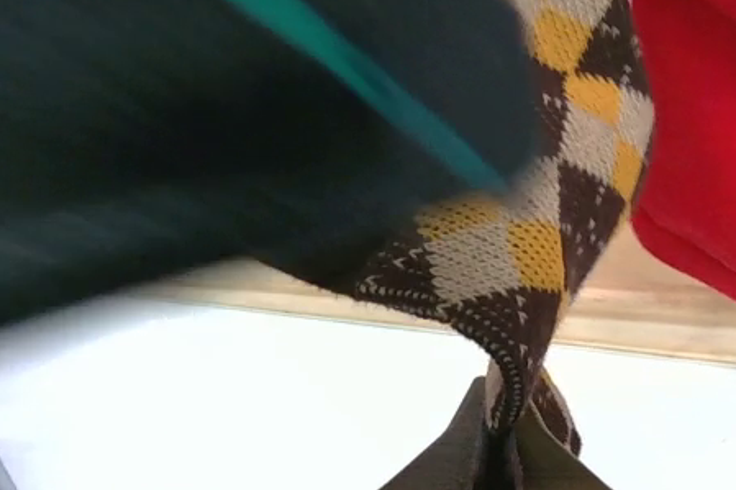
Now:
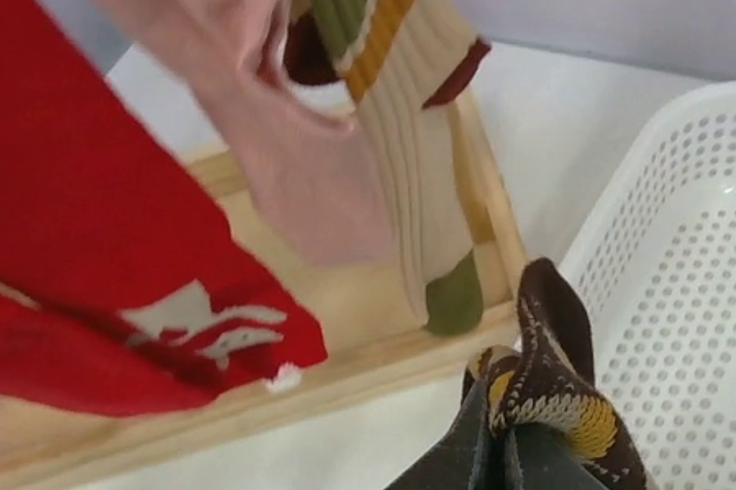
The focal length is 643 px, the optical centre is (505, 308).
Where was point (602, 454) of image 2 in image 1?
moved
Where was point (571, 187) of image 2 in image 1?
out of view
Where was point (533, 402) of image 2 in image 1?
moved
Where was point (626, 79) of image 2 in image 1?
out of view
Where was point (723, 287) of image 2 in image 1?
out of view
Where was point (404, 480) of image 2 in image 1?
on the gripper
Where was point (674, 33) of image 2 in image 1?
out of view
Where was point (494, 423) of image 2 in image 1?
on the gripper
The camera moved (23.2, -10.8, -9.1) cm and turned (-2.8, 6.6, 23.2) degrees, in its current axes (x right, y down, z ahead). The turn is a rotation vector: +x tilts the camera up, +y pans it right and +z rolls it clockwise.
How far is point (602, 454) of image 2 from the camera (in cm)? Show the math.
In image 1: it moved, so can't triangulate
Estimated depth: about 12.3 cm
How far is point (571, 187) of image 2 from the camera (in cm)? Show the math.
In image 1: out of view, so can't triangulate
Estimated depth: about 51.0 cm
